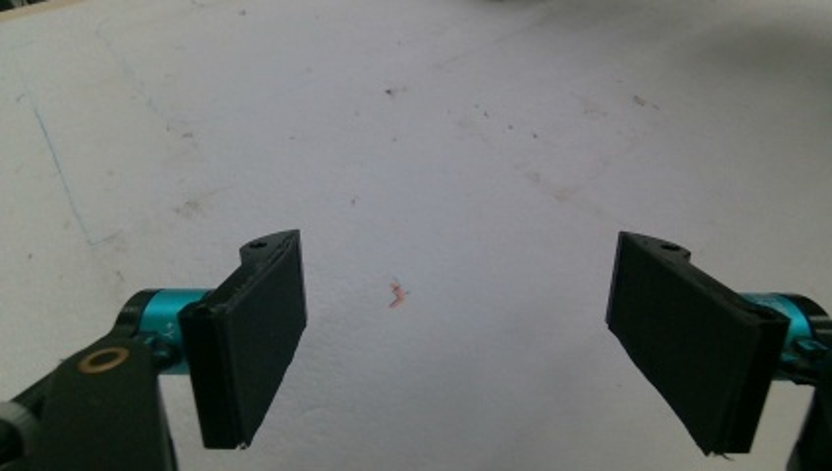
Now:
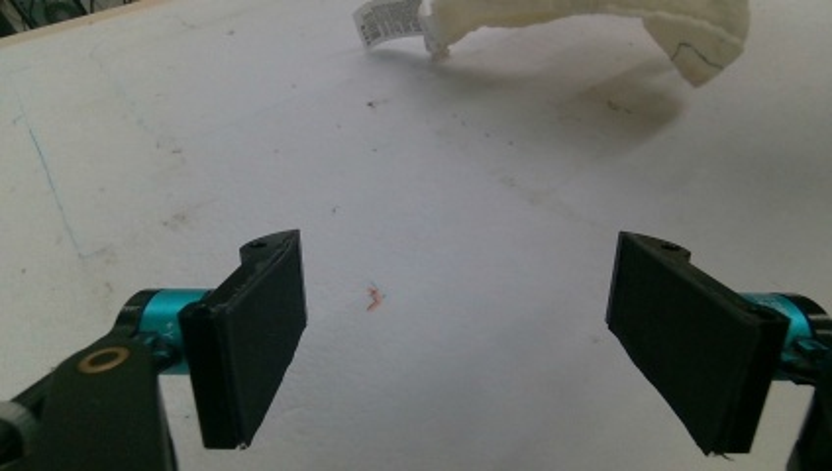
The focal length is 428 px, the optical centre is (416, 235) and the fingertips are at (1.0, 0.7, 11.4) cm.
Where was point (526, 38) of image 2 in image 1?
[553, 23]
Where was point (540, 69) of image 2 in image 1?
[565, 60]
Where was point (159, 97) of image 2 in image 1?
[169, 77]
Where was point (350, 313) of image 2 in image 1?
[372, 309]
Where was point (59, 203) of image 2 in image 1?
[66, 185]
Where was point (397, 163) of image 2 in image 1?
[418, 154]
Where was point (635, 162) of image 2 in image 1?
[663, 159]
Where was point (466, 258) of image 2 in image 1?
[491, 254]
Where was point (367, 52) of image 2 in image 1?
[384, 37]
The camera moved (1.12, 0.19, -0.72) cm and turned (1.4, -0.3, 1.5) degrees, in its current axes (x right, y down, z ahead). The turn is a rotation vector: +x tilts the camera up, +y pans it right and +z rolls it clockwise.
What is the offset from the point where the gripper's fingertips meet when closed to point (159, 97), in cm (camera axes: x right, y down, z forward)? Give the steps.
Match in image 1: (169, 77)
Lens distortion: small
With the camera's turn undone = (169, 77) rotated by (-1.4, 0.3, -1.5) degrees = (170, 96)
Parallax in x = 170 − 159 = 11 px
Pixels from centre = 170 − 416 = -246 px
Depth = (focal length × move right − pixels from centre × move ahead) ÷ parallax = (428 × 1.12 − (-246) × (-0.72)) ÷ 11 = (479.36 − 177.12) ÷ 11 = 302.24 ÷ 11 = 27.5 cm
Right of the camera ≈ -16.7 cm
Down from the camera ≈ -9.0 cm
Offset = (right, down, depth) − fingertips = (-16.7, -9.0, 27.5) − (1.0, 0.7, 11.4) = (-17.7, -9.7, 16.1) cm
Would closing now pinch that exact spot? no
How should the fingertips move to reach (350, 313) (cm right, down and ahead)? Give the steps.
Match in image 1: (372, 309)
Lens distortion: small
With the camera's turn undone = (372, 309) rotated by (-1.4, 0.3, -1.5) degrees = (376, 321)
Parallax in x = 376 − 350 = 26 px
Pixels from centre = 376 − 416 = -40 px
Depth = (focal length × move right − pixels from centre × move ahead) ÷ parallax = (428 × 1.12 − (-40) × (-0.72)) ÷ 26 = (479.36 − 28.8) ÷ 26 = 450.56 ÷ 26 = 17.3 cm
Right of the camera = (x − centre x) × depth ÷ focal length = (350 − 416) × 17.3 ÷ 428 = -2.7 cm
Down from the camera = (y − centre y) × depth ÷ focal length = (313 − 235) × 17.3 ÷ 428 = 3.2 cm
Offset = (right, down, depth) − fingertips = (-2.7, 3.2, 17.3) − (1.0, 0.7, 11.4) = (-3.7, 2.5, 5.9) cm
Would closing now pinch that exact spot? no
